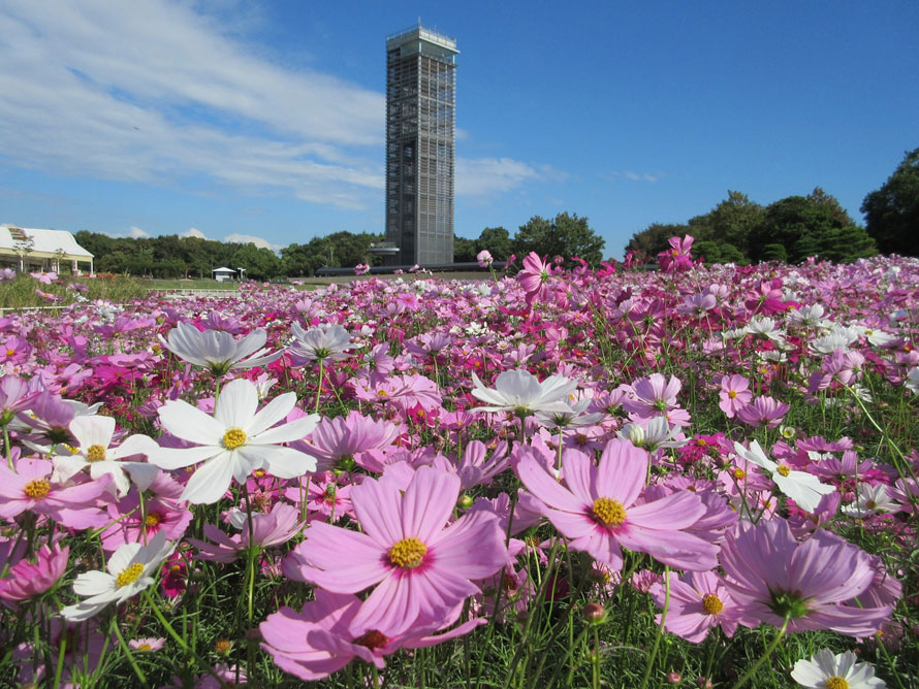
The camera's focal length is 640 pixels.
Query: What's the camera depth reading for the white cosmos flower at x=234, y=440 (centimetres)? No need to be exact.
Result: 26
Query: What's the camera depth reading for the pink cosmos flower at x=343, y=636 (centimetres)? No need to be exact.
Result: 24
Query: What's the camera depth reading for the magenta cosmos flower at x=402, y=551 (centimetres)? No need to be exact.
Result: 25
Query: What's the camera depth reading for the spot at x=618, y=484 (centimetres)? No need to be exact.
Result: 26
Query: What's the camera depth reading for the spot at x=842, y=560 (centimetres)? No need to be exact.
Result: 25
